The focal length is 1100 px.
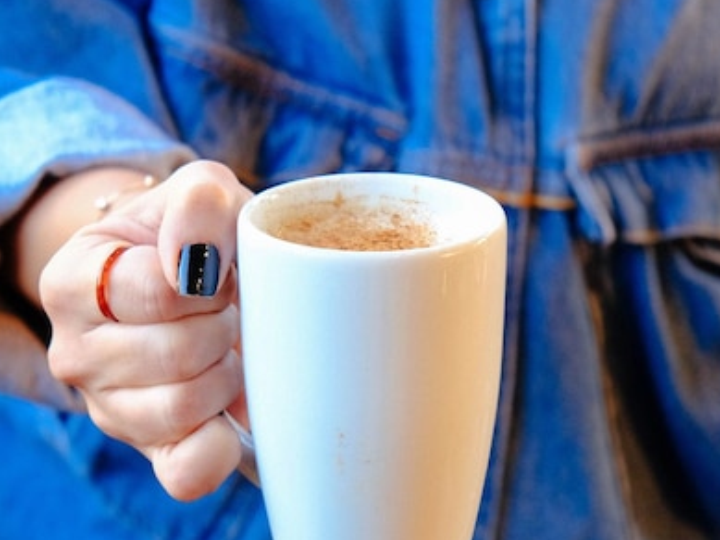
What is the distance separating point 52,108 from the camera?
584 mm

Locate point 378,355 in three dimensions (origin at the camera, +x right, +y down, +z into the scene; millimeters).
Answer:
(7, 32, 404)

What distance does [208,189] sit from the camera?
1.40 ft

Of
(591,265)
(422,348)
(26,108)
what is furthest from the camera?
(591,265)

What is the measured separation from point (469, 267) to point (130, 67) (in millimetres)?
330

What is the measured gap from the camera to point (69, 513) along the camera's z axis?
75 cm

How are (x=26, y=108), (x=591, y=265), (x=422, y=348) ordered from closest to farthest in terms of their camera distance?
(x=422, y=348)
(x=26, y=108)
(x=591, y=265)

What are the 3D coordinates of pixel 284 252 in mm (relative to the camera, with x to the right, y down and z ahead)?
(-27, -6, 395)

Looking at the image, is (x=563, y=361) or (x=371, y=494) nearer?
(x=371, y=494)

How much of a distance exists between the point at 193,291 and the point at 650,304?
1.27 feet

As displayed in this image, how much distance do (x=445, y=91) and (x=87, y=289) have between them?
29 cm

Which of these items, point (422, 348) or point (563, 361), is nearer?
point (422, 348)

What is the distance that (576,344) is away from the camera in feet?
2.27

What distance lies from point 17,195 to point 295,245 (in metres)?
0.22

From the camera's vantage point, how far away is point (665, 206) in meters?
0.72

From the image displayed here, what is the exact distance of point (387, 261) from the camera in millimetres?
388

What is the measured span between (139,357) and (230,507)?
10.6 inches

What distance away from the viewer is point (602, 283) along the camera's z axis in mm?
717

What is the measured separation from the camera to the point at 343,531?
450mm

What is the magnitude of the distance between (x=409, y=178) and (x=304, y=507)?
0.47 ft

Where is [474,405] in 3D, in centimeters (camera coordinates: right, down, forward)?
(5, 5, 44)

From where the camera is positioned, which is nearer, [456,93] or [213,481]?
[213,481]

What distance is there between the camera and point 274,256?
1.30 feet
